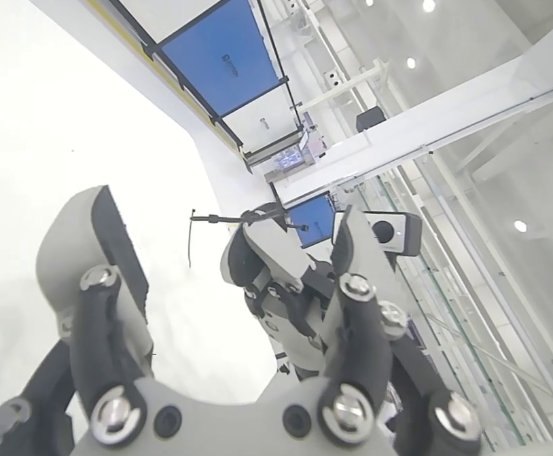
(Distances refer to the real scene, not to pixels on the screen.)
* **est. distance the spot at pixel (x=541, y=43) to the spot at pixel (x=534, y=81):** 0.35 m.
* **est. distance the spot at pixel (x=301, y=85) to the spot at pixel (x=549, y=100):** 3.32 m.
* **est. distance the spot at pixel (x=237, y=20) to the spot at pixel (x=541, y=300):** 5.45 m.
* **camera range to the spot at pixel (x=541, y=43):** 2.96 m.
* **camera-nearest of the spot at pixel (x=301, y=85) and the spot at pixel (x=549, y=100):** The spot at pixel (x=549, y=100).
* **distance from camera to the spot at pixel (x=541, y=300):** 4.89 m.
